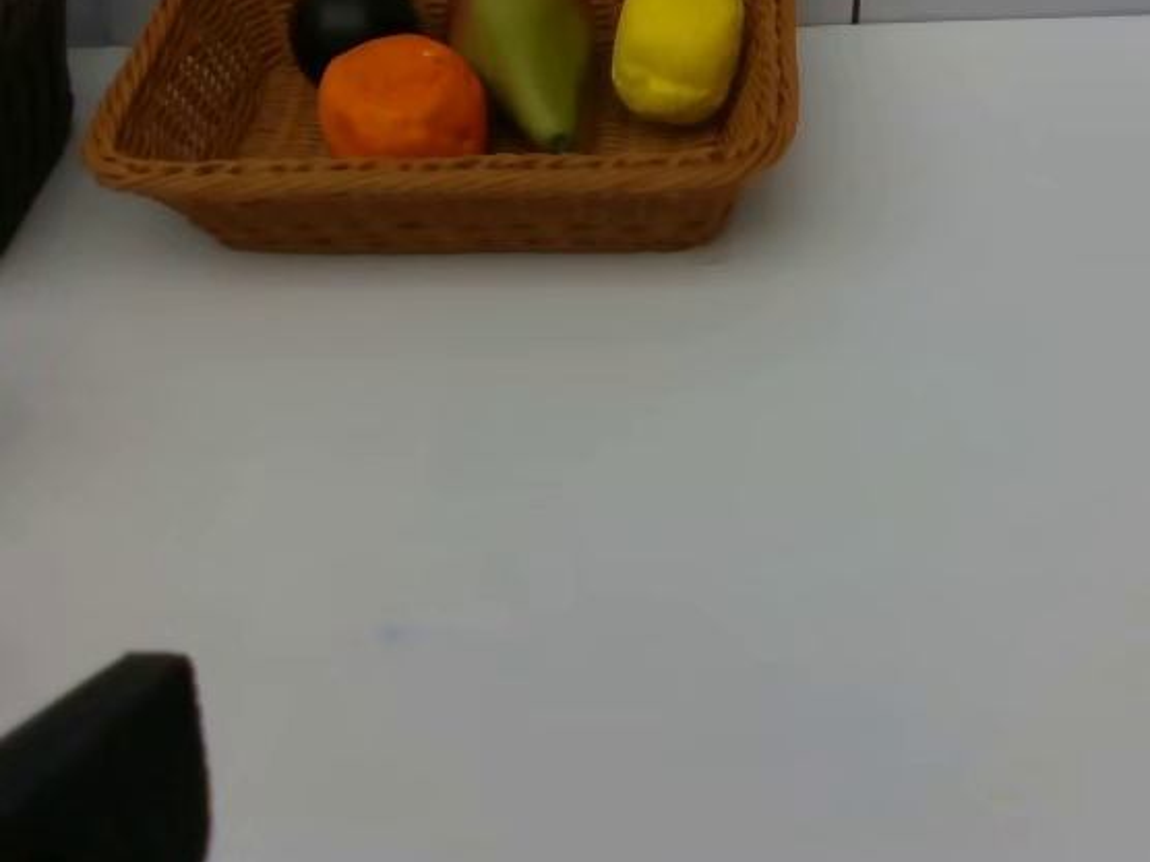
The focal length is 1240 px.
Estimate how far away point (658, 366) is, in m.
0.510
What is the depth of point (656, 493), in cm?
46.6
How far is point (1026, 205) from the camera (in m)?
0.563
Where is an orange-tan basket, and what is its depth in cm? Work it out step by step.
Position in the image: (478, 209)
Edge pixels: (103, 99), (797, 83)
Apparent size = sqrt((797 - 103)^2 + (99 - 83)^2) = 694 px
Real size: about 29.3 cm
Distance from the camera = focal length * real size / apparent size = 1240 * 29.3 / 694 = 52.4 cm
